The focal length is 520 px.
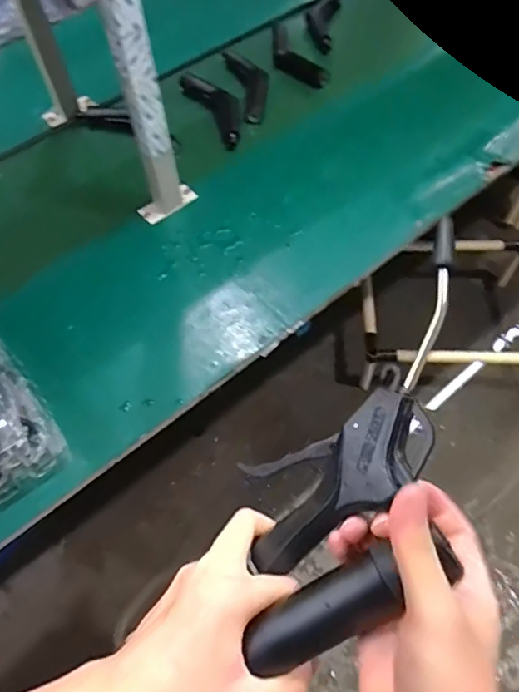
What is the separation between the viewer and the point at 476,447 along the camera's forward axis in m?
1.439

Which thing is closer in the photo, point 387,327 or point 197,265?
point 197,265

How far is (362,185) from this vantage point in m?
0.916

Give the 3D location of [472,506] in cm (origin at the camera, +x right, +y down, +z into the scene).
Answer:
(53.3, 40.2, 131.4)

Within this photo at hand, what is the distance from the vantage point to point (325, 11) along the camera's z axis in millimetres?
1160

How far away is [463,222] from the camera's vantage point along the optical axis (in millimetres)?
1722

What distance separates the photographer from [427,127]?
0.984m

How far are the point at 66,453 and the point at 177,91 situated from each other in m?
0.751

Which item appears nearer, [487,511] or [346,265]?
[346,265]

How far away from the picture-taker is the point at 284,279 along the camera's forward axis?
82.2 cm

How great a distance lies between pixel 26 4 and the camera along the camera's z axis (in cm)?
82.5

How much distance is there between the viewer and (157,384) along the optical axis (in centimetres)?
73.9

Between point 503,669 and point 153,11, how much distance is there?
178.9cm

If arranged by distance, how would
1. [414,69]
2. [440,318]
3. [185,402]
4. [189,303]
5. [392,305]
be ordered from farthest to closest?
[392,305], [414,69], [189,303], [185,402], [440,318]

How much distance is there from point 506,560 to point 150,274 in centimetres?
106.4

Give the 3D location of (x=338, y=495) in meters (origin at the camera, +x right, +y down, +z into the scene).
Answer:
(0.046, 0.086, 0.303)

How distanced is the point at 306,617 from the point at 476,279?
1.501 metres

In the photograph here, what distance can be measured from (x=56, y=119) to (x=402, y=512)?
1058 millimetres

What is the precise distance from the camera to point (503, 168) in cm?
92.4

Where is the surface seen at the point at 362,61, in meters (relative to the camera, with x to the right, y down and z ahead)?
(0.212, -0.587, 1.078)

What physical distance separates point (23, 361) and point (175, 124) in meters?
0.557

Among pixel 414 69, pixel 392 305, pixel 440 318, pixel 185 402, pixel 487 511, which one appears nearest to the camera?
pixel 440 318

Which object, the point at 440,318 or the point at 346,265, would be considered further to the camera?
the point at 346,265
